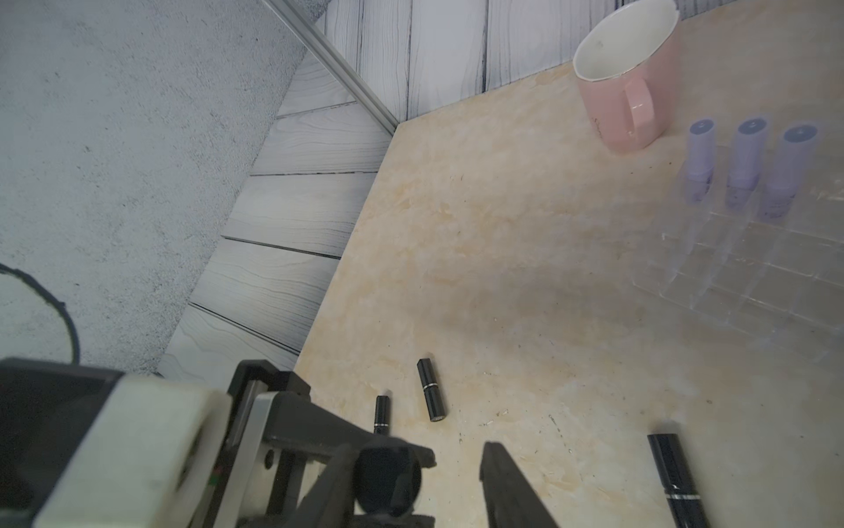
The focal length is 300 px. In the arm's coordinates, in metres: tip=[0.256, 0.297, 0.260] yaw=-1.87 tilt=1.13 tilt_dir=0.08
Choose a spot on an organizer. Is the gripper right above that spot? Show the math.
Organizer: at (757, 273)
Spot straight below the gripper: (595, 464)
Error right in the image ≈ 0.153 m
Error up in the image ≈ 0.124 m
Image right, in the arm's axes = (cos(yaw), sin(yaw)) = (cos(-1.87), sin(-1.87)) = (-0.295, -0.956)
Image up, in the arm's axes = (-sin(yaw), cos(yaw)) = (0.956, -0.295)
Move = error right · image right + error up · image up = 0.153 · (-0.295, -0.956) + 0.124 · (0.956, -0.295) = (0.073, -0.183) m
New position = tip + move = (0.256, 0.297) + (0.073, -0.183) = (0.329, 0.114) m
Length of the move = √(0.073² + (-0.183)²) = 0.197 m
Lined up (within 0.02 m)? 0.197 ≥ 0.02, so no
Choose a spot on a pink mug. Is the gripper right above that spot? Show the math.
Pink mug: at (634, 35)
Spot straight below the gripper: (595, 464)
Error right in the image ≈ 0.147 m
Error up in the image ≈ 0.339 m
Image right, in the arm's axes = (cos(yaw), sin(yaw)) = (cos(-1.87), sin(-1.87)) = (-0.295, -0.956)
Image up, in the arm's axes = (-sin(yaw), cos(yaw)) = (0.956, -0.295)
Move = error right · image right + error up · image up = 0.147 · (-0.295, -0.956) + 0.339 · (0.956, -0.295) = (0.281, -0.241) m
New position = tip + move = (0.256, 0.297) + (0.281, -0.241) = (0.537, 0.056) m
Length of the move = √(0.281² + (-0.241)²) = 0.370 m
Lined up (within 0.02 m)? 0.370 ≥ 0.02, so no
